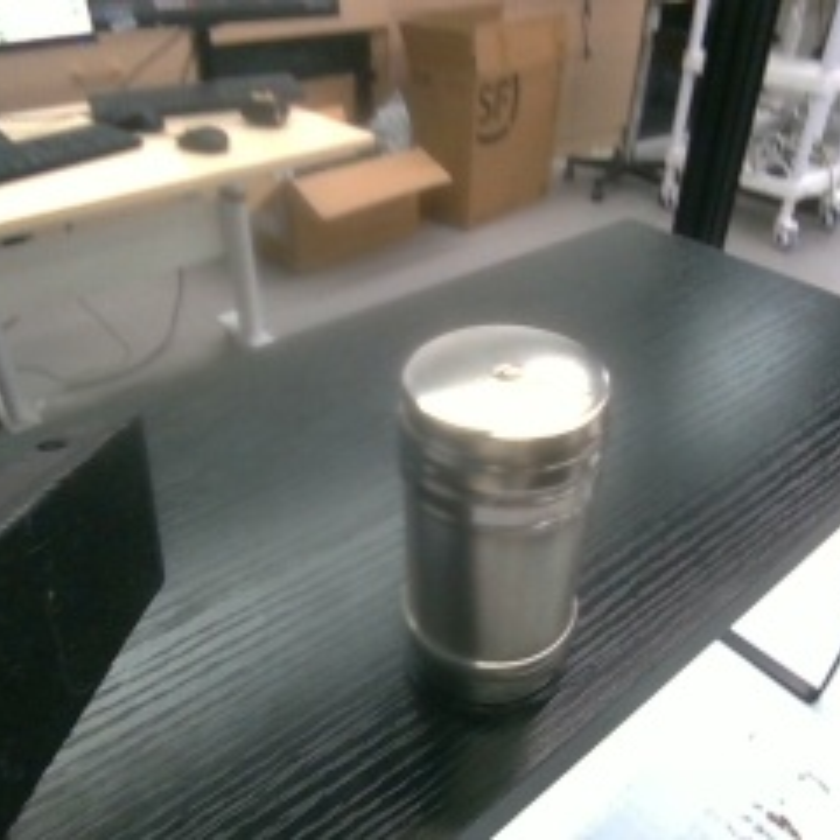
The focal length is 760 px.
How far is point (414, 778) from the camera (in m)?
0.164
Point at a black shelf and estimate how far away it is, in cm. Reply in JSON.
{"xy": [768, 376], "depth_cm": 30.1}
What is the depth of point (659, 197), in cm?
303.1
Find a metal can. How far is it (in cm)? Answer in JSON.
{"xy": [498, 516], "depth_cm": 14.4}
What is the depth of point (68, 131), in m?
1.371
